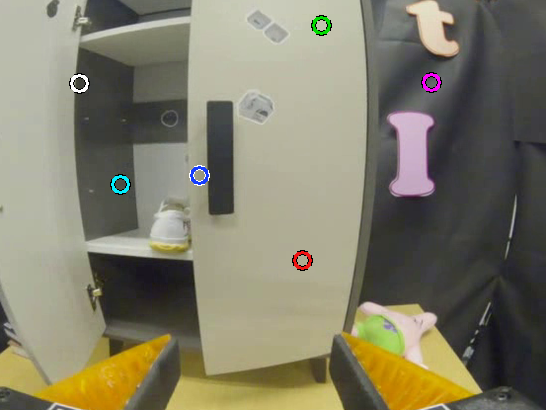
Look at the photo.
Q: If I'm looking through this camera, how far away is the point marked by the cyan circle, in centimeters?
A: 58.5
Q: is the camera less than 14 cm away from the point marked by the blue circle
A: No.
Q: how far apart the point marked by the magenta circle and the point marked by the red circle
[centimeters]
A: 75.8
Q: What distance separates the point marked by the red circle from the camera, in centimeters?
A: 39.7
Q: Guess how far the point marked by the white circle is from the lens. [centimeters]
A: 40.7
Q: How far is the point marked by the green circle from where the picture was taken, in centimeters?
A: 32.9
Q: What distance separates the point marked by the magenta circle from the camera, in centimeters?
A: 78.3
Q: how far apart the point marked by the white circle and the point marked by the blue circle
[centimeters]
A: 31.2
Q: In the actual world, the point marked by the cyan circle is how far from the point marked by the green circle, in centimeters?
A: 49.3
